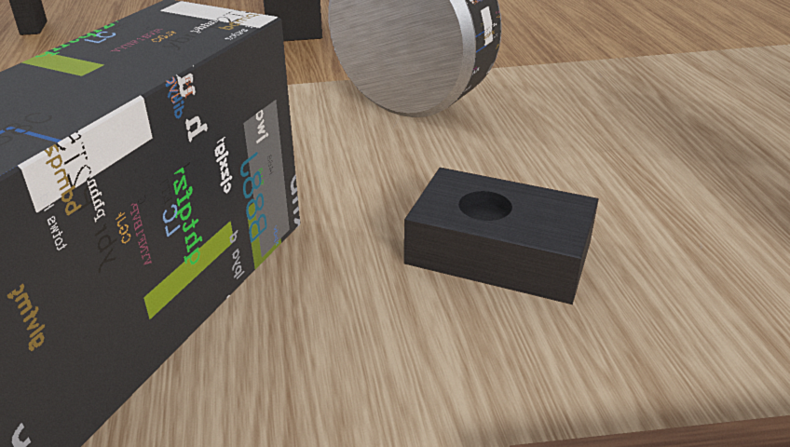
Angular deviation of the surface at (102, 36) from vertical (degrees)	90
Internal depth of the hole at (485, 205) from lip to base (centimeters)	0.6
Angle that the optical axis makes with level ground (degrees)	35
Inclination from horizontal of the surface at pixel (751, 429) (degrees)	0
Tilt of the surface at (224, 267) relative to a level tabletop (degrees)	90
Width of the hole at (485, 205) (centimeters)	2.0
